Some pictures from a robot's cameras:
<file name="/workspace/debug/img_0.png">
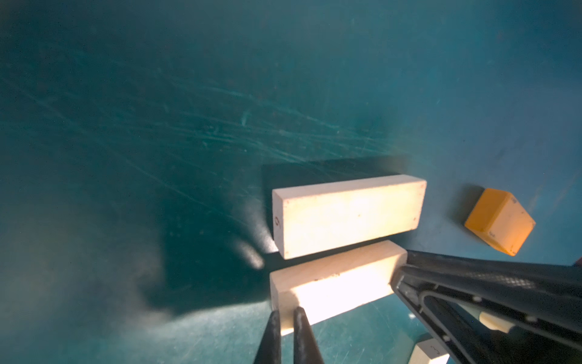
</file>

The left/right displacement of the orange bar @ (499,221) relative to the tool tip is 14 centimetres right.
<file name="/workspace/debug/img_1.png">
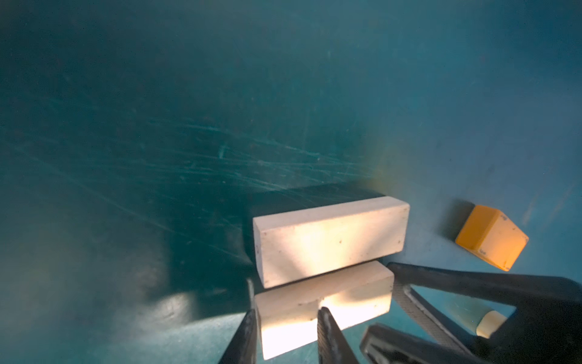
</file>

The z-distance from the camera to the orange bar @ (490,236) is 13 centimetres.
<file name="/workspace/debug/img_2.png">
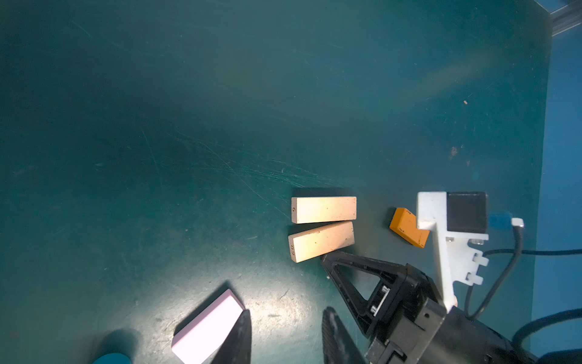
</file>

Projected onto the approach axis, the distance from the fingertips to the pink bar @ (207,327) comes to 5 centimetres.
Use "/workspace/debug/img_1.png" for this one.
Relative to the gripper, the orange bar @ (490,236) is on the right.
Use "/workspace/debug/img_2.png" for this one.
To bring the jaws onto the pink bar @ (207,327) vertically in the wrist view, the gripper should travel 9 centimetres down.
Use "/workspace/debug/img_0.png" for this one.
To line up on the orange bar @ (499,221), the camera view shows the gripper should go up.
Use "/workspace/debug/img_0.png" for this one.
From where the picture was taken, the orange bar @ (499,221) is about 13 centimetres away.
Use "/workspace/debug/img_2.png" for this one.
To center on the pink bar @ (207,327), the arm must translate left.
